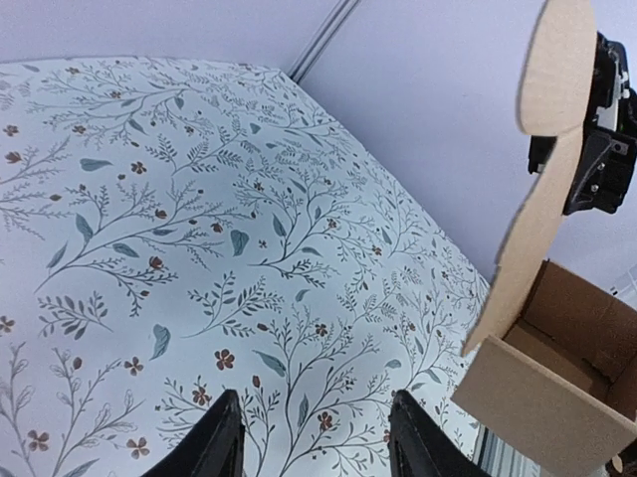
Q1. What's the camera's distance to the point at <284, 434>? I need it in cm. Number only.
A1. 22.0

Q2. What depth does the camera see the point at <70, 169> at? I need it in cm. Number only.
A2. 24.6

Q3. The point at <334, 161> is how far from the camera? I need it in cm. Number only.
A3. 56.3

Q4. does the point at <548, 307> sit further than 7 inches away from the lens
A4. yes

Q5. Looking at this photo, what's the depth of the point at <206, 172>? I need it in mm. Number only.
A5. 354

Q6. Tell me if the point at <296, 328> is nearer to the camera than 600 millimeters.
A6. yes

